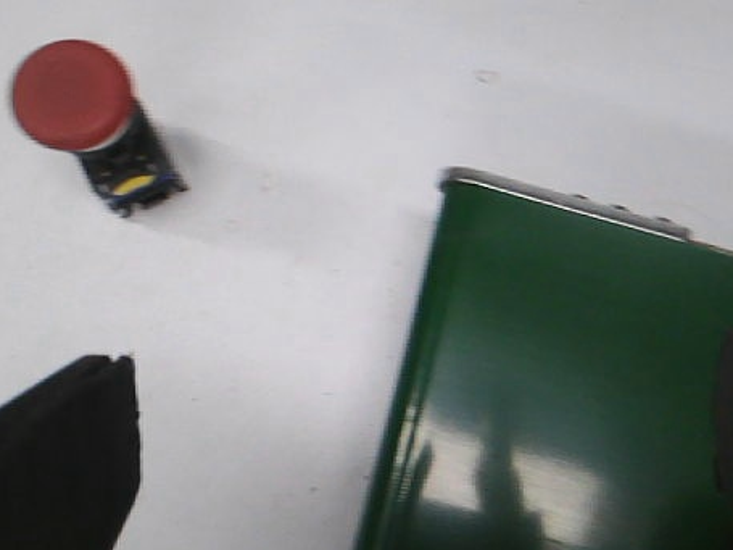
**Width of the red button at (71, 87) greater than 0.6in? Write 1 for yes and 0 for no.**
1

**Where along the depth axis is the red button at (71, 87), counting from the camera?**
About 25.5cm

